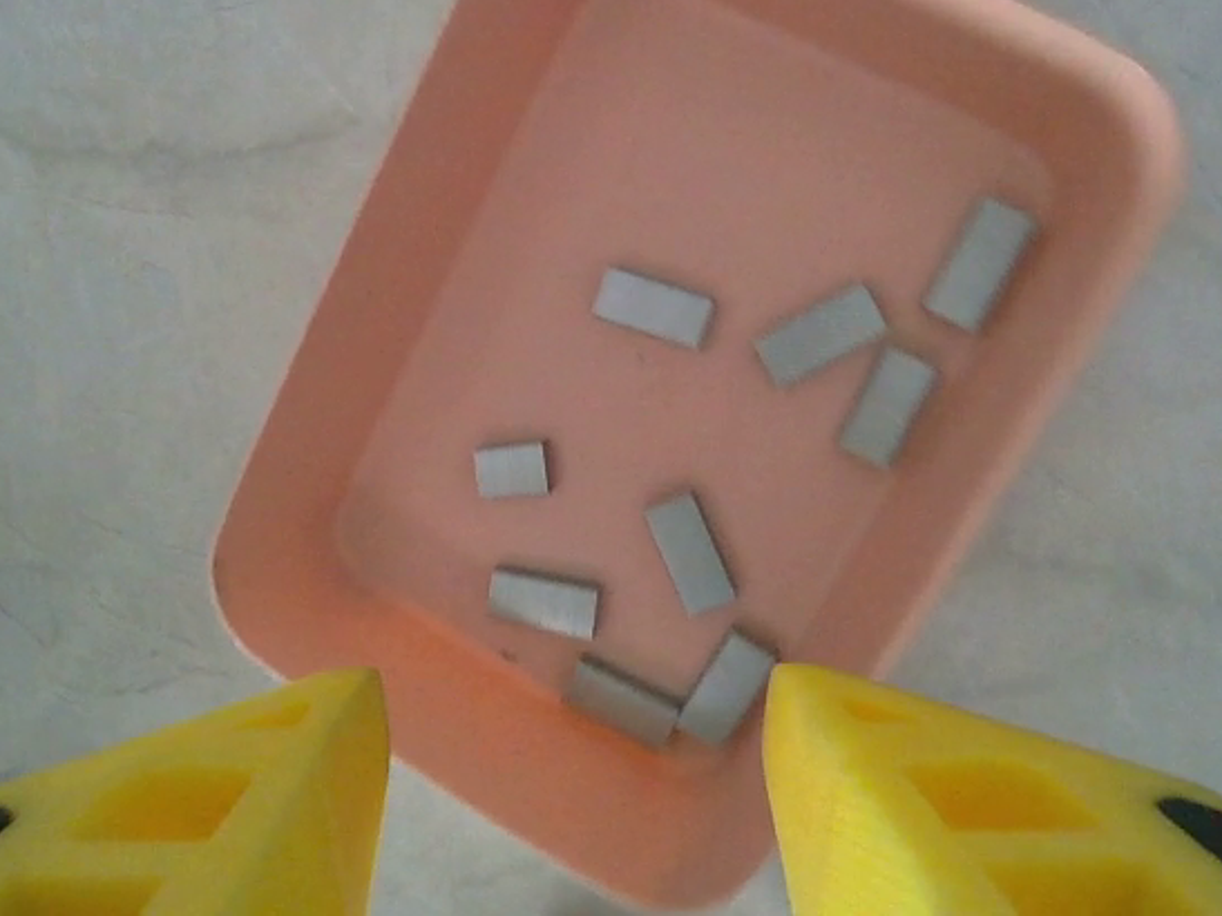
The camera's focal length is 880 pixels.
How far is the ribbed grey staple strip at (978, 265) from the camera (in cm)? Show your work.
Real span ≈ 2.6 cm
Opposite edges: (949, 319), (1011, 208)
Span in the image = √((1011 − 949)² + (319 − 208)²) = 127 px
Depth = focal length × real span ÷ span in the image = 880 × 2.6 ÷ 127 = 18.0 cm
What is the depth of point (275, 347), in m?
0.232
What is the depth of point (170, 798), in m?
0.071
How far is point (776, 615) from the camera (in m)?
0.203
